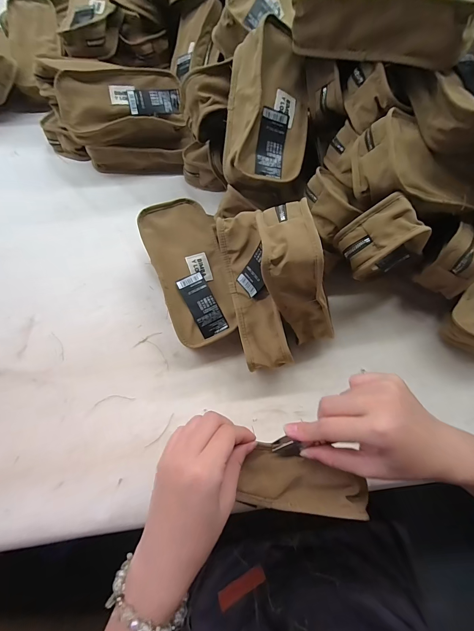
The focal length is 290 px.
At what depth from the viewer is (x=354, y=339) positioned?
43.1cm

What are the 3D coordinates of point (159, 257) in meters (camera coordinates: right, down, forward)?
(-0.099, -0.074, 0.377)

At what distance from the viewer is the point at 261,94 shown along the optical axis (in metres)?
0.35

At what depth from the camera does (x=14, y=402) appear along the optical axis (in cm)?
37.0

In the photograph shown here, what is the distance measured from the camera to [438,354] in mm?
416

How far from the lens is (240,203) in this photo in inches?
15.43

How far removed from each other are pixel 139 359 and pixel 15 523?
0.698 feet

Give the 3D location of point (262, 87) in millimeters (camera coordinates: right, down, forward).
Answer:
(31, -273, 351)

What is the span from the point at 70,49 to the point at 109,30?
7.9cm

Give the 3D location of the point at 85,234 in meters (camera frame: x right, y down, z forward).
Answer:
(-0.256, -0.137, 0.497)

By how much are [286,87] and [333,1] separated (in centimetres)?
8.4

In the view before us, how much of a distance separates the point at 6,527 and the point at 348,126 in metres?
0.60

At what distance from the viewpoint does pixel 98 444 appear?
352 mm

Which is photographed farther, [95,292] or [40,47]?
[40,47]

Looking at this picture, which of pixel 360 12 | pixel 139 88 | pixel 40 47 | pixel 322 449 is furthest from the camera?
pixel 40 47

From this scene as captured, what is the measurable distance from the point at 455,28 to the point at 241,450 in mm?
429

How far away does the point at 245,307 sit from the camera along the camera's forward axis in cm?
34.6

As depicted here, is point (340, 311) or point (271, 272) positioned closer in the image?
point (271, 272)

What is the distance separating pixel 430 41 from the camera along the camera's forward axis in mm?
284

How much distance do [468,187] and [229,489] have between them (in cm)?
44.0

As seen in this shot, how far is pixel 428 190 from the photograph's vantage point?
330 mm

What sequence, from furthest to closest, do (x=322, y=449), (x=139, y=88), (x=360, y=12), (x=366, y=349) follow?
(x=139, y=88) → (x=366, y=349) → (x=360, y=12) → (x=322, y=449)

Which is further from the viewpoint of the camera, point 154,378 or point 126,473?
point 154,378
